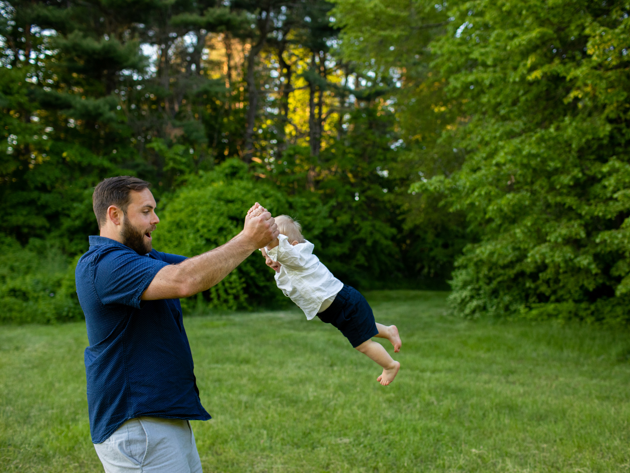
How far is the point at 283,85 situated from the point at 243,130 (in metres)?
4.29

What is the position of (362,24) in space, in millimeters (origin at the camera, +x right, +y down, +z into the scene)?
(1416, -6322, 14376)

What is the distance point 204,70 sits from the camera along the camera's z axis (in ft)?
81.0

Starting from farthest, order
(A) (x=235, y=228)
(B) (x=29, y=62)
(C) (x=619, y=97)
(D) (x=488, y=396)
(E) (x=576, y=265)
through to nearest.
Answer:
(B) (x=29, y=62), (A) (x=235, y=228), (E) (x=576, y=265), (C) (x=619, y=97), (D) (x=488, y=396)

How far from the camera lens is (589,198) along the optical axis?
9.24 metres

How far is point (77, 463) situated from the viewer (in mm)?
4319

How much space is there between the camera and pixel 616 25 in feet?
26.8

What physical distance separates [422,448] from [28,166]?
57.0 ft

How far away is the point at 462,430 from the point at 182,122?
17434 mm

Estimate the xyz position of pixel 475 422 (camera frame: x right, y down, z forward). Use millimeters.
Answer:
(1751, 2032, 5209)

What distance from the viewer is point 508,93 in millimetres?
10355

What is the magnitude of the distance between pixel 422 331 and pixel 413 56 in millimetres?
9430

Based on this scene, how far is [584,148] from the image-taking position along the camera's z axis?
31.1 feet

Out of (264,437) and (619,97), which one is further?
(619,97)

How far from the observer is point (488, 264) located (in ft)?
41.6

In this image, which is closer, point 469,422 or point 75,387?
point 469,422

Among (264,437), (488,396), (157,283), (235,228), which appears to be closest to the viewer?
(157,283)

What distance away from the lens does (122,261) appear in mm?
2042

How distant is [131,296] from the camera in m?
2.00

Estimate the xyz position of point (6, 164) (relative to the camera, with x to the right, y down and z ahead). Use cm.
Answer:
(-965, -227, 1543)

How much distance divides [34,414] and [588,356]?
859cm

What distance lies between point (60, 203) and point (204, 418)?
54.9ft

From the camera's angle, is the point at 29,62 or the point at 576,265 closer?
the point at 576,265
